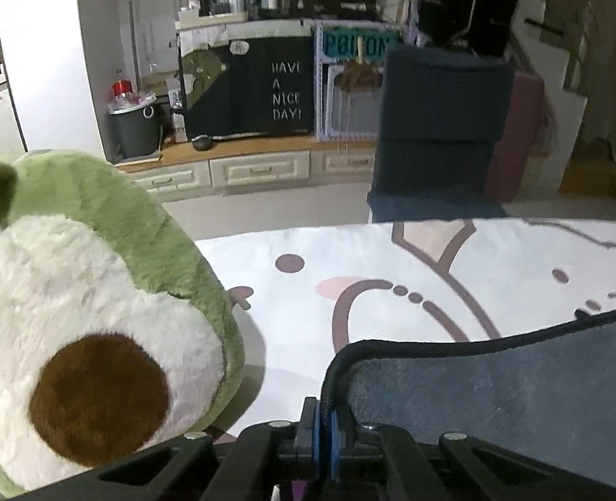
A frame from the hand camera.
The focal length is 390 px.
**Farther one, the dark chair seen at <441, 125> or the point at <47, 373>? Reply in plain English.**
Between the dark chair seen at <441, 125> and the point at <47, 373>, the object deeper in the scene is the dark chair seen at <441, 125>.

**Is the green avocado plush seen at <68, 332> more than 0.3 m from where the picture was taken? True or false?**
False.

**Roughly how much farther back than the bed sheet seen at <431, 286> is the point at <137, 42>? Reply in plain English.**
Compared with the bed sheet seen at <431, 286>, the point at <137, 42> is farther from the lens by 1.47 m.

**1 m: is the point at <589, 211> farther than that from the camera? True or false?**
True.

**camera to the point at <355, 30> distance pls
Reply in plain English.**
The point at <355, 30> has a depth from the camera of 1.56 m.

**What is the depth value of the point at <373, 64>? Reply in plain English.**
Seen from the camera, the point at <373, 64> lies at a depth of 1.64 m.

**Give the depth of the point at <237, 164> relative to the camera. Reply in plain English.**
The estimated depth of the point at <237, 164> from the camera is 1.85 m.

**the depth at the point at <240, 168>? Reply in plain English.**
The point at <240, 168> sits 1.87 m from the camera.

